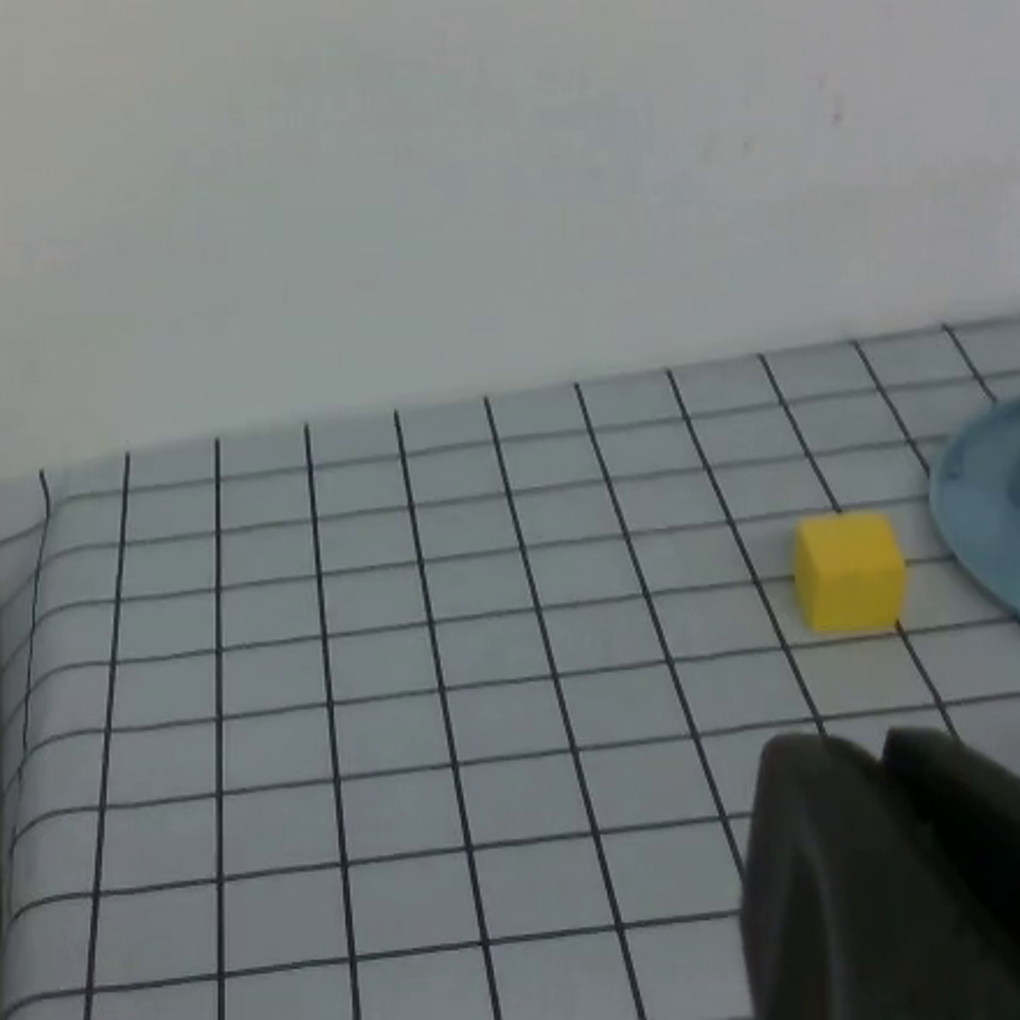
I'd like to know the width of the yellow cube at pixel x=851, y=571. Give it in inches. 1.8
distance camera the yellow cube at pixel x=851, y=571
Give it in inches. 23.5
